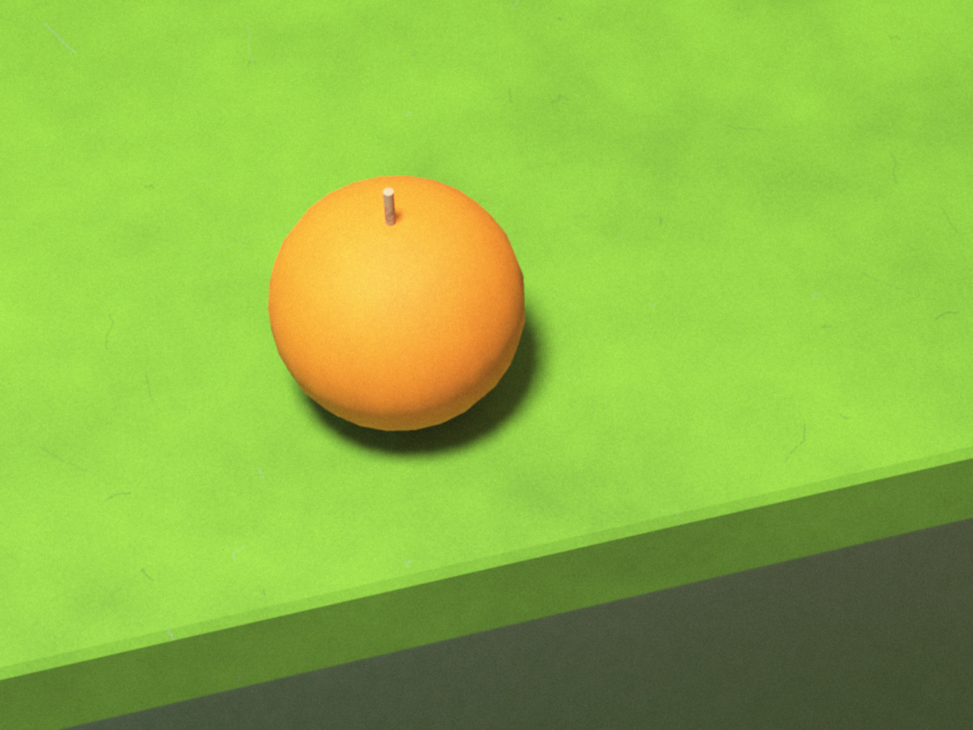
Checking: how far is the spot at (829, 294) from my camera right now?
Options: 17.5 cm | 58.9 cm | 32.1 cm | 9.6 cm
58.9 cm
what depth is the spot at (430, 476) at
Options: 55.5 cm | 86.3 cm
55.5 cm
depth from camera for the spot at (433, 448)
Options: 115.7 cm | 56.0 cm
56.0 cm
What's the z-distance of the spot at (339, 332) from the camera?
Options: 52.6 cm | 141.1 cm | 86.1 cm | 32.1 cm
52.6 cm
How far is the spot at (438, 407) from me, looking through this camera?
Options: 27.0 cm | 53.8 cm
53.8 cm
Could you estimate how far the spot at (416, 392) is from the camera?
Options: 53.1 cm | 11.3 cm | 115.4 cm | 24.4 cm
53.1 cm
